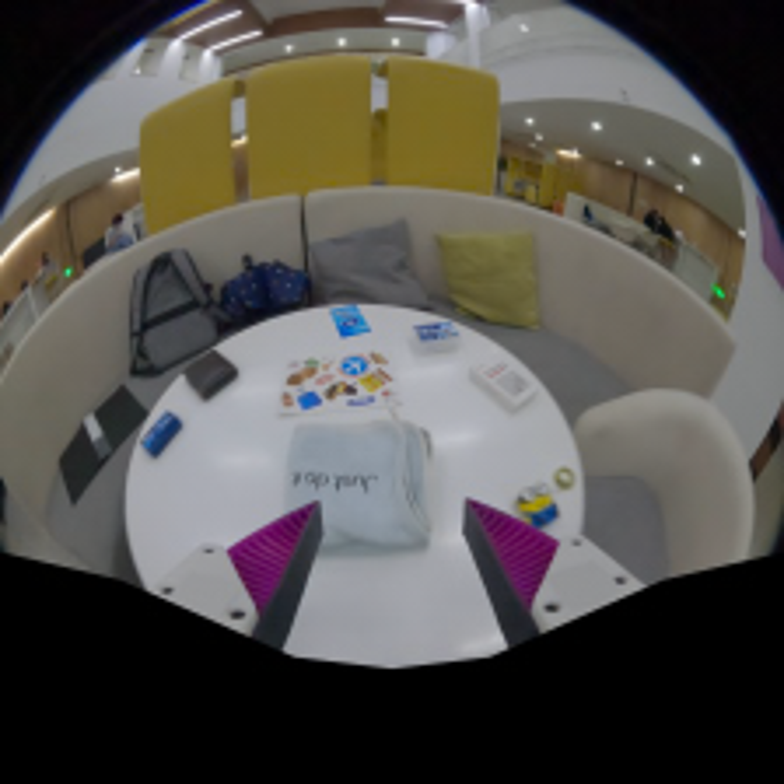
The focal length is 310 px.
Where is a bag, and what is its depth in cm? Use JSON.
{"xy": [369, 481], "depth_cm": 40.7}
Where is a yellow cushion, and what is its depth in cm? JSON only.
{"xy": [495, 278], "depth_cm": 111.9}
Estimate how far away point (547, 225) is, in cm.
99.1
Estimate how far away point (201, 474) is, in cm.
41.2
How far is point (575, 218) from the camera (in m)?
4.913
